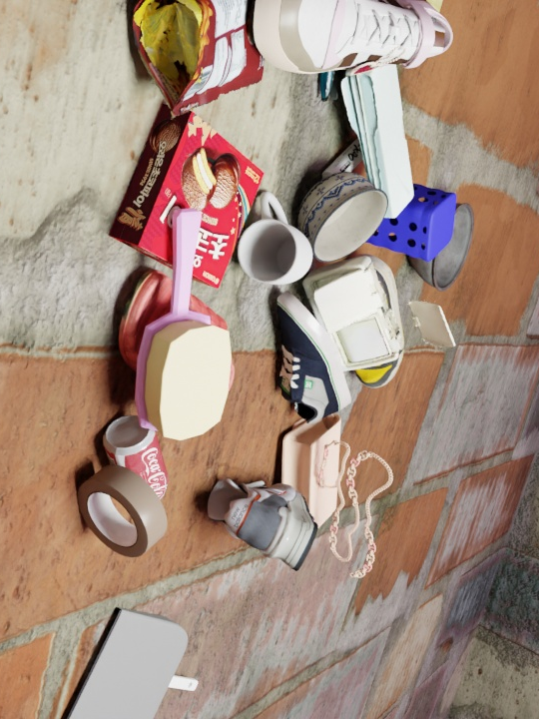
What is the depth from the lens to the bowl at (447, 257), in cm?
147.8
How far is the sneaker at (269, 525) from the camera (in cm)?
119.0
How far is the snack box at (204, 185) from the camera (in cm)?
90.8
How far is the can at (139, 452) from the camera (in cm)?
96.0
